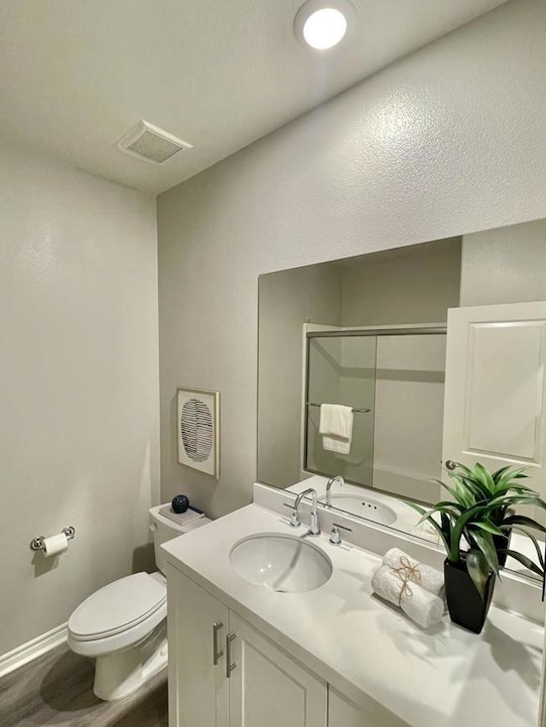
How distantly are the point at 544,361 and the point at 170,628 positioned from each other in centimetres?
151

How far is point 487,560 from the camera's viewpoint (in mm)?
862

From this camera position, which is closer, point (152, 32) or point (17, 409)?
point (152, 32)

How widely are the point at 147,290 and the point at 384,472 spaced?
168 centimetres

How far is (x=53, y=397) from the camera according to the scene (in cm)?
179

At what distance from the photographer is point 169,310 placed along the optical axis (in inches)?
83.7

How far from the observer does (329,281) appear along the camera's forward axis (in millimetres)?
1447

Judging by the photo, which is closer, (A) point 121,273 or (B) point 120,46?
(B) point 120,46

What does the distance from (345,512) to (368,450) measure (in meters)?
0.27

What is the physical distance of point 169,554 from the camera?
4.07 feet

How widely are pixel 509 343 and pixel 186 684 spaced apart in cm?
155

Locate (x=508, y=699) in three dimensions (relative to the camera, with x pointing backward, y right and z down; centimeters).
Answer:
(-73, 49, 71)

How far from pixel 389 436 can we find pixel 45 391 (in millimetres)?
1640

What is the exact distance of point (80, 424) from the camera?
1884 mm

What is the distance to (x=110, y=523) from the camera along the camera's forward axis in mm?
2005

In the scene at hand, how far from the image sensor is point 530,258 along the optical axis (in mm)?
1031

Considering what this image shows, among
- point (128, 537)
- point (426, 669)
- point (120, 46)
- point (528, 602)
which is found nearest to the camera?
point (426, 669)

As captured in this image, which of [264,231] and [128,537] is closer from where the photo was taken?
[264,231]

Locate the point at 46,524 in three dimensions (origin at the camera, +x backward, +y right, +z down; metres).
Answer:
(-1.76, -1.15, 0.82)

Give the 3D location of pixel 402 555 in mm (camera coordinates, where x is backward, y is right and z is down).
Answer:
(-1069, 395, 588)

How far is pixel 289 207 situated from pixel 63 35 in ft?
2.97

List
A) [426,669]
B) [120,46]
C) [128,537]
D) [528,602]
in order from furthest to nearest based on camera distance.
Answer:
[128,537] > [120,46] > [528,602] > [426,669]

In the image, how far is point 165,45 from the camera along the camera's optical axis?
1.17m
